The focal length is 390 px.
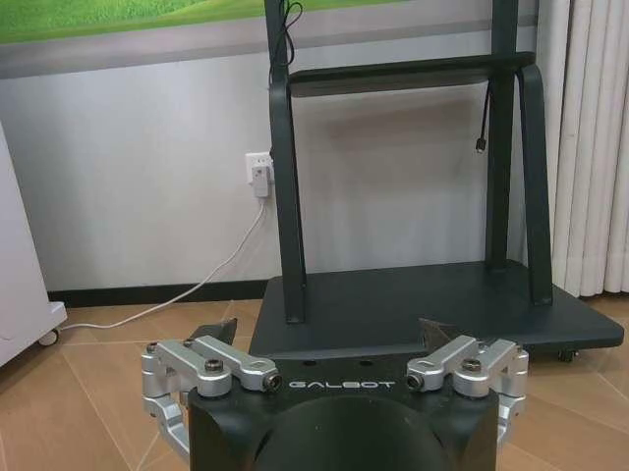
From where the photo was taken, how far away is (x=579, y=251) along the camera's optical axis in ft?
3.062

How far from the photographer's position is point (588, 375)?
27.97 inches

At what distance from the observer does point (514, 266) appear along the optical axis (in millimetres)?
1021

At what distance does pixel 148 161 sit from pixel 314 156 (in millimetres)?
470

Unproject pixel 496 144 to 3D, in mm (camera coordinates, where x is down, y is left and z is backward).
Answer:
(-227, -453, -920)

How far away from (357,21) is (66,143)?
871mm

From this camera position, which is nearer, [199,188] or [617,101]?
[617,101]

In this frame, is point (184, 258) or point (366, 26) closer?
point (366, 26)

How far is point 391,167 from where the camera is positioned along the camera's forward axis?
1.062m

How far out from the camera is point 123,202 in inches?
44.38

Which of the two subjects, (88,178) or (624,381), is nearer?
(624,381)

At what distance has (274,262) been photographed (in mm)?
1151

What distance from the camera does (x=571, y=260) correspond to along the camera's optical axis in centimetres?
94.0

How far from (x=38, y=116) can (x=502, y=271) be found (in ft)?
4.389

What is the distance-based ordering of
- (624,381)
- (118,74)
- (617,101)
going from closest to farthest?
(624,381)
(617,101)
(118,74)

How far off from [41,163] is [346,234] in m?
0.906

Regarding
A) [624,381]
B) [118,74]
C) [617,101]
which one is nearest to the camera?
[624,381]

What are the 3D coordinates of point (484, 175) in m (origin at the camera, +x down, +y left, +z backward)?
(-0.176, -0.484, -1.058)

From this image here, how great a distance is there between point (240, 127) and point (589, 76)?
83.9 cm

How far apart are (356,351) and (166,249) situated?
71.6 centimetres

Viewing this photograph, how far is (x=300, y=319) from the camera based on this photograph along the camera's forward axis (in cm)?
81.5

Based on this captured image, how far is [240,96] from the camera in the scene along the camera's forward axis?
1.033 metres

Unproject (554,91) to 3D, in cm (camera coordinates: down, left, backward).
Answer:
(-33.6, -56.0, -86.5)
